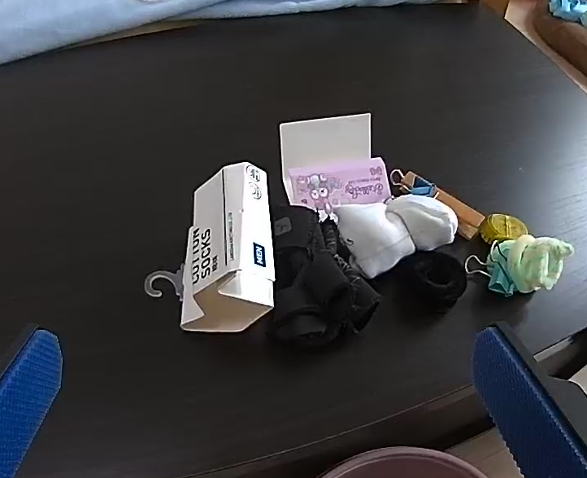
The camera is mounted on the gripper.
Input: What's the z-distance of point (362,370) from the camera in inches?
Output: around 10.0in
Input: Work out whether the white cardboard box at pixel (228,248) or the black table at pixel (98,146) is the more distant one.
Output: the black table
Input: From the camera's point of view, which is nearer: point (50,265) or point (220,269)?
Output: point (220,269)
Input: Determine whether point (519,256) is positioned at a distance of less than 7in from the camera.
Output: no
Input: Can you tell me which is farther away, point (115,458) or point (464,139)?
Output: point (464,139)
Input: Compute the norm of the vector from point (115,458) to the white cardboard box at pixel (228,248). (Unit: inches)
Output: around 4.7in
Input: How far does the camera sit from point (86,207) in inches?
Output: around 12.1in
